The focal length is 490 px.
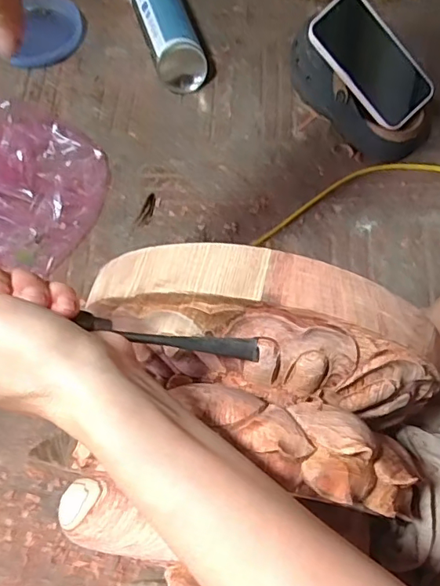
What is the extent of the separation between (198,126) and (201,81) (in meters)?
0.064

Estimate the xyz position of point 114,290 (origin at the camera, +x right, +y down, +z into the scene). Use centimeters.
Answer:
(-5.9, 0.2, 30.5)

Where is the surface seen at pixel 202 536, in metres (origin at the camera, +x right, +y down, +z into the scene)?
(-0.007, 0.093, 0.177)

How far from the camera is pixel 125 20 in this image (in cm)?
80.0

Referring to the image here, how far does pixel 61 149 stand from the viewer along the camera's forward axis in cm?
67.2

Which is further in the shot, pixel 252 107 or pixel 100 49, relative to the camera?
pixel 100 49

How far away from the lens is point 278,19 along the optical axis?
2.558 ft

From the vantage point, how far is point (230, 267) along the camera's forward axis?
26.8 centimetres

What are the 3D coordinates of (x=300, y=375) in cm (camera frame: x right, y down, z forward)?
(4.6, 4.8, 26.9)

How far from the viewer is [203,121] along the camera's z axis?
0.693m

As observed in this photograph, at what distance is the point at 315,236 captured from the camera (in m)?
0.587

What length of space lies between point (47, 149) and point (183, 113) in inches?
6.85

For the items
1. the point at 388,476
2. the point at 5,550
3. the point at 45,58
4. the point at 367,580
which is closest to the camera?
the point at 367,580

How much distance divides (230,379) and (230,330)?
1.43 inches

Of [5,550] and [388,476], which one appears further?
[5,550]

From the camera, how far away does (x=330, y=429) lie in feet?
0.801

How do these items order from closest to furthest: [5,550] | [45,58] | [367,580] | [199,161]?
[367,580]
[5,550]
[199,161]
[45,58]

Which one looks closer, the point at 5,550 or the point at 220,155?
the point at 5,550

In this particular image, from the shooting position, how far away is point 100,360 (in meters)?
0.205

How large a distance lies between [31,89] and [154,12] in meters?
0.193

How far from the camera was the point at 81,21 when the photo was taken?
0.815 meters

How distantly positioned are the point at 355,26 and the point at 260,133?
15.7 centimetres

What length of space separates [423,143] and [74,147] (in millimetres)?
432
